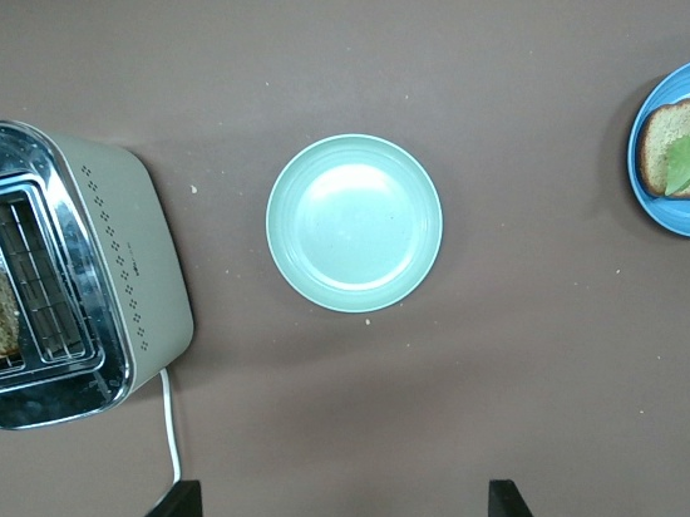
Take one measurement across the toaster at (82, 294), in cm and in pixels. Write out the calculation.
Actual span ≈ 24.4 cm
Edge pixels: (82, 139), (82, 415)
Apparent span = 415 − 139 = 276 px
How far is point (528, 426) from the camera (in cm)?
63.3
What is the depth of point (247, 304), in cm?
58.6
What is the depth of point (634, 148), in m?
0.555
